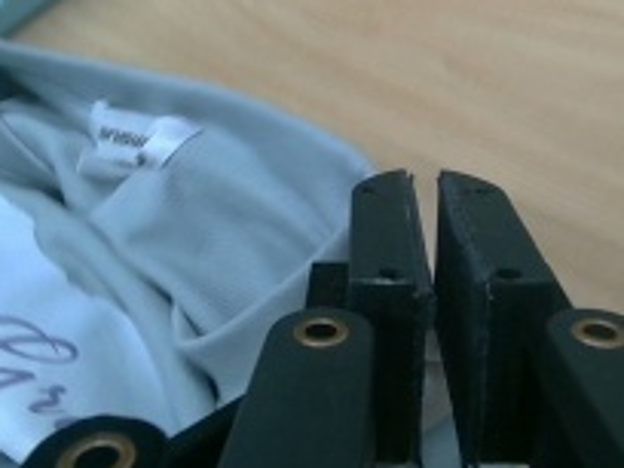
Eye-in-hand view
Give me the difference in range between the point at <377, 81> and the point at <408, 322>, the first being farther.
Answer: It's 19.7 cm deeper.
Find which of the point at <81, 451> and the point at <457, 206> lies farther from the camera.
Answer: The point at <457, 206> is deeper.
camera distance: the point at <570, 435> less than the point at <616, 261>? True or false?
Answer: true
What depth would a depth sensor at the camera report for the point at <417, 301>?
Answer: 7.9 cm.
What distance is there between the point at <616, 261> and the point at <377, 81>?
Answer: It comes to 12.5 cm.
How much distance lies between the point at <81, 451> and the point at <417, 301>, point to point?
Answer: Around 3.9 cm, point to point.
